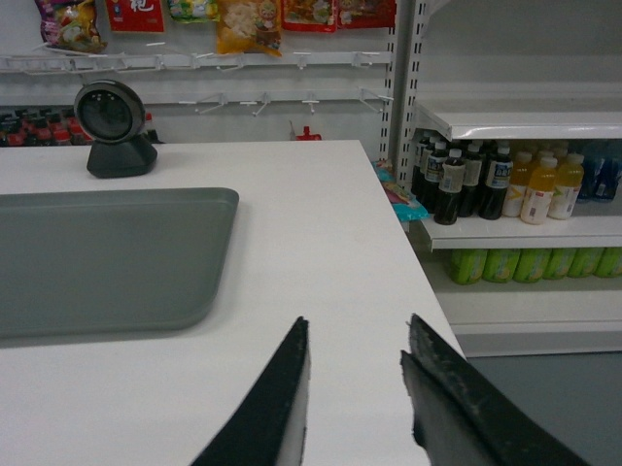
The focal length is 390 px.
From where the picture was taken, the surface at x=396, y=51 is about 45 inches away.
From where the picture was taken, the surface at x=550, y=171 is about 41 inches away.
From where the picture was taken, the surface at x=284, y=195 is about 21 inches away.
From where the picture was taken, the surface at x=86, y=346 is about 12 inches away.
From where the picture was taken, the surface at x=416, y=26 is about 44 inches away.
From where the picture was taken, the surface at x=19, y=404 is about 10 inches away.
